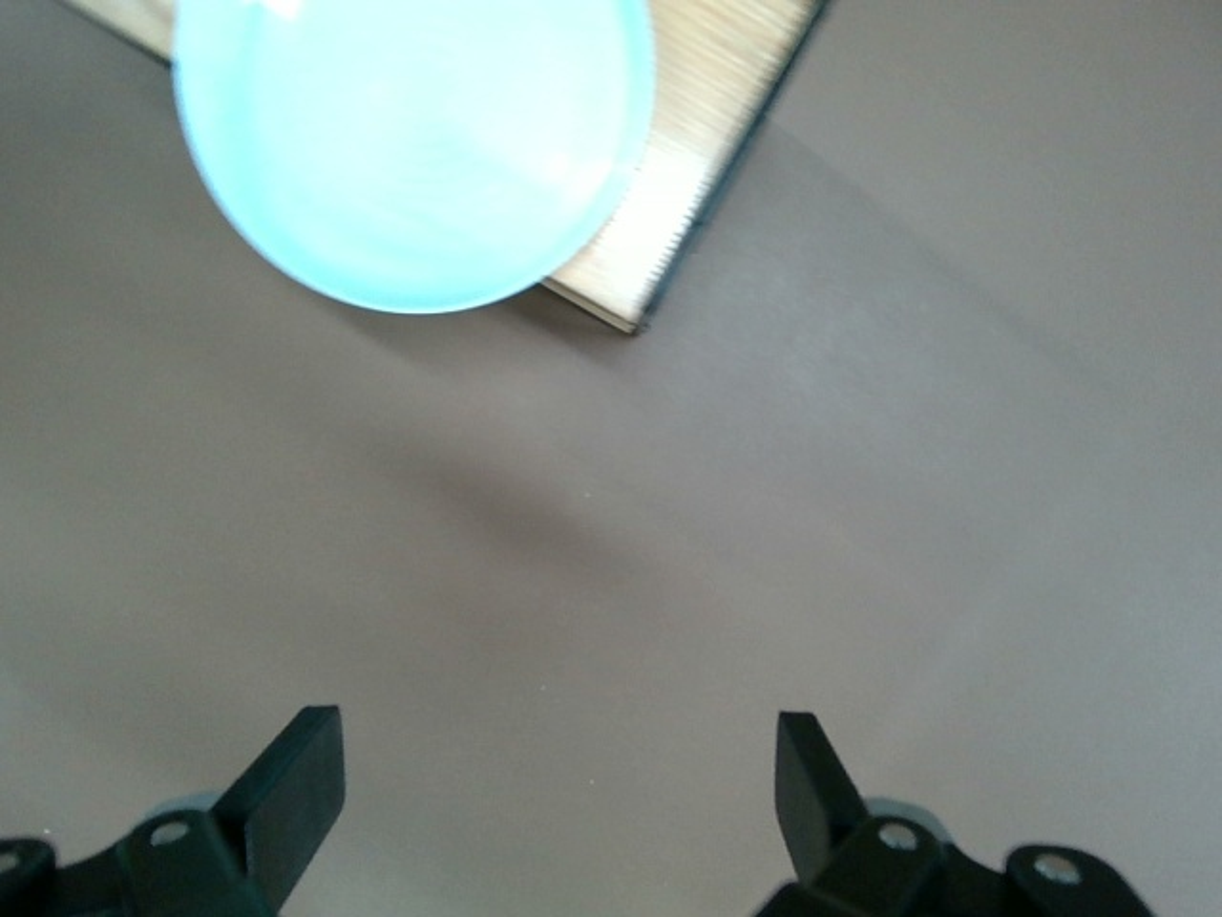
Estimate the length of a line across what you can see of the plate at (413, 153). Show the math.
Actual span ~ 17.8 cm
Edges: (193, 156), (638, 156)
Apparent span = 638 - 193 = 445 px
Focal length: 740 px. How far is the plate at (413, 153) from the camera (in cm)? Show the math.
Depth = focal length * actual span / apparent span = 740 * 17.8 / 445 = 29.6 cm
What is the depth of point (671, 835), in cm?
52.5
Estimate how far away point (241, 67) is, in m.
0.297
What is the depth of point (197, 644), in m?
0.514
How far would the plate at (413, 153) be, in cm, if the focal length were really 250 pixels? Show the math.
Depth = focal length * actual span / apparent span = 250 * 17.8 / 445 = 10.0 cm
